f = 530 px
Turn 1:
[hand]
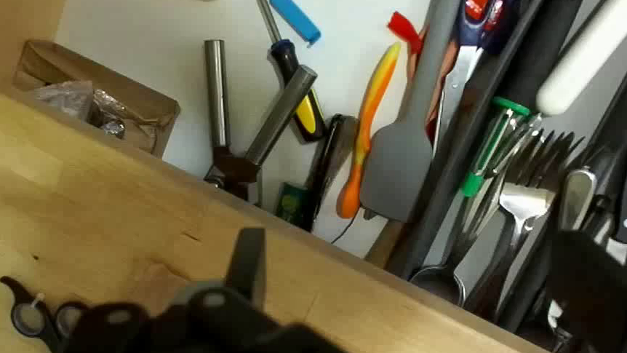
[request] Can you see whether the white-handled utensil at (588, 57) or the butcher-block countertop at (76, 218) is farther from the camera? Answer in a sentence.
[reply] I think the white-handled utensil.
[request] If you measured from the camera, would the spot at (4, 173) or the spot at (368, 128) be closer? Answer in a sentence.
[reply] The spot at (4, 173) is nearer.
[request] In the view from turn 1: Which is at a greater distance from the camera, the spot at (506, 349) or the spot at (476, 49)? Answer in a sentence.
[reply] The spot at (476, 49) is farther.
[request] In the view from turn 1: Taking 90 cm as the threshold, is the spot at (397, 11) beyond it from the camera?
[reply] no
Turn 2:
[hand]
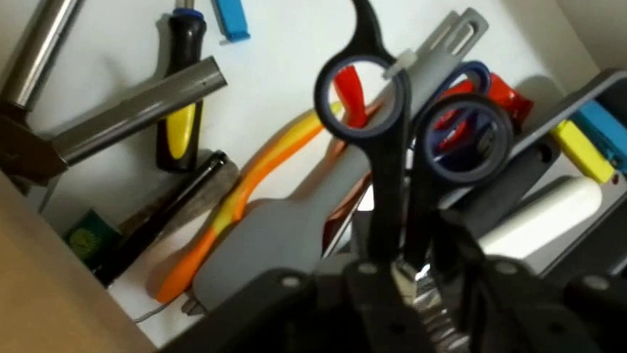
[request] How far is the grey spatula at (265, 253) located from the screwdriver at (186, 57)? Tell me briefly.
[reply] Around 12.7 cm, point to point.
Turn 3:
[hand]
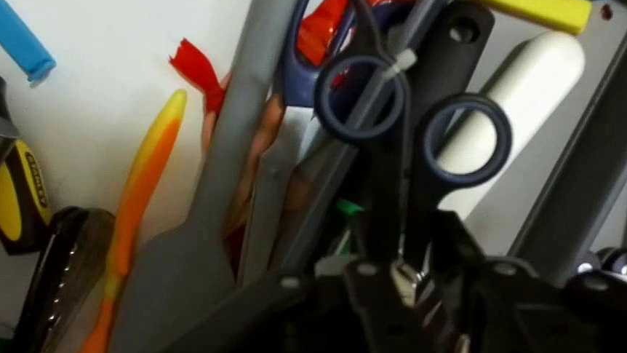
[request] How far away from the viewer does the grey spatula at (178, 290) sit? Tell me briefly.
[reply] About 26.7 cm.
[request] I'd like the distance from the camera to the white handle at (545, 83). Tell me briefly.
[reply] Maybe 24.2 cm.
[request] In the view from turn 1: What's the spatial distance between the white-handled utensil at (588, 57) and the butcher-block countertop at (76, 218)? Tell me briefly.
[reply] Somewhere around 40.1 cm.
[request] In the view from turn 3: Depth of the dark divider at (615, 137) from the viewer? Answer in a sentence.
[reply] That's 24.8 cm.
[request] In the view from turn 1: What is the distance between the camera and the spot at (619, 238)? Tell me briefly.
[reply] Maybe 44.9 cm.
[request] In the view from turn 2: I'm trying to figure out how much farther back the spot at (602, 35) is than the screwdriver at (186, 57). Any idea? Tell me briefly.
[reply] 5.2 cm farther.
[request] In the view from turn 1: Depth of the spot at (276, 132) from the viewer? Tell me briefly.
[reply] Around 47.8 cm.
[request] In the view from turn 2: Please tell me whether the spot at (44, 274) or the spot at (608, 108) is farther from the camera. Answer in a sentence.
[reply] It would be the spot at (608, 108).
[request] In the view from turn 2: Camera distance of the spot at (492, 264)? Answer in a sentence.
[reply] It's about 12.9 cm away.
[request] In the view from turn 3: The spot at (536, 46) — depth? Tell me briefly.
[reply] Approximately 24.5 cm.
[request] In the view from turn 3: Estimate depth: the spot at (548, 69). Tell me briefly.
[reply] Close to 24.2 cm.
